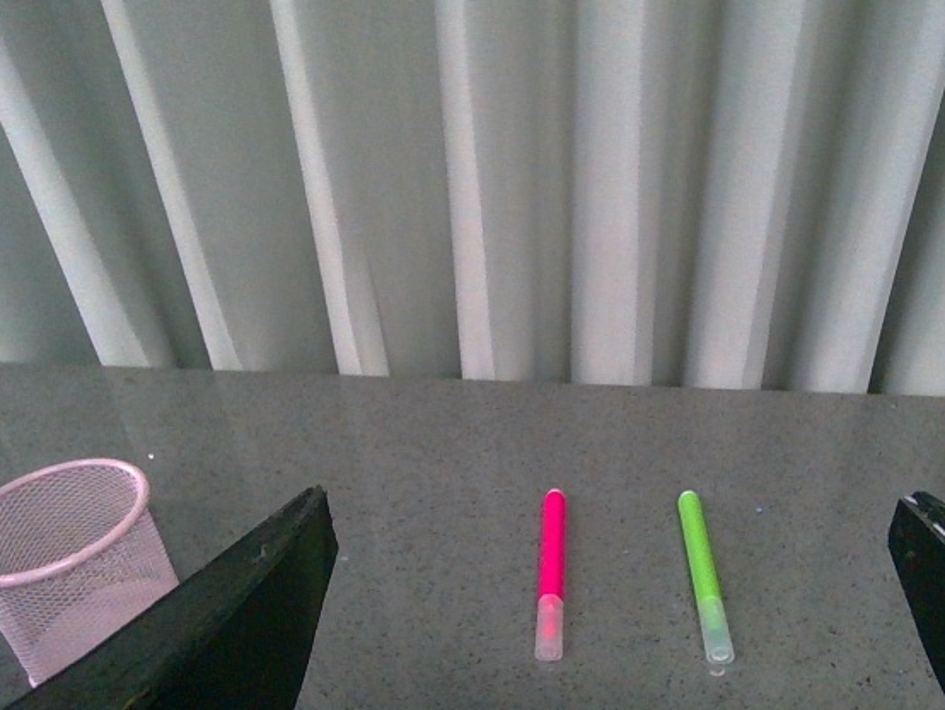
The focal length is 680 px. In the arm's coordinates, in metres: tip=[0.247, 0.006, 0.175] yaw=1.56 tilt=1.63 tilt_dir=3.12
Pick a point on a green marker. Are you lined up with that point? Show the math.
Green marker: at (701, 564)
Where the gripper would land if lowered vertically: below the picture
Offset right in the picture: about 0.085 m
Offset up in the picture: about 0.246 m
Picture right, in the arm's axes = (cos(yaw), sin(yaw)) = (cos(1.56), sin(1.56)) = (0.011, 1.000)
Picture up, in the arm's axes = (-sin(yaw), cos(yaw)) = (-1.000, 0.011)
Move = offset right * picture right + offset up * picture up = 0.085 * (0.011, 1.000) + 0.246 * (-1.000, 0.011) = (-0.245, 0.088) m
New position = tip + move = (0.247, 0.006) + (-0.245, 0.088) = (0.002, 0.094) m
Length of the move = sqrt((-0.245)^2 + 0.088^2) = 0.260 m
Lined up (within 0.02 m)? 0.260 >= 0.02, so no
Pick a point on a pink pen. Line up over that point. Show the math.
Pink pen: at (553, 512)
Where the gripper would land if lowered vertically: below the picture
Offset right in the picture: about -0.008 m
Offset up in the picture: about 0.293 m
Picture right, in the arm's axes = (cos(yaw), sin(yaw)) = (cos(1.56), sin(1.56)) = (0.011, 1.000)
Picture up, in the arm's axes = (-sin(yaw), cos(yaw)) = (-1.000, 0.011)
Move = offset right * picture right + offset up * picture up = -0.008 * (0.011, 1.000) + 0.293 * (-1.000, 0.011) = (-0.293, -0.005) m
New position = tip + move = (0.247, 0.006) + (-0.293, -0.005) = (-0.046, 0.001) m
Length of the move = sqrt((-0.293)^2 + (-0.005)^2) = 0.293 m
Lined up to begin with (within 0.02 m)? 0.293 >= 0.02, so no
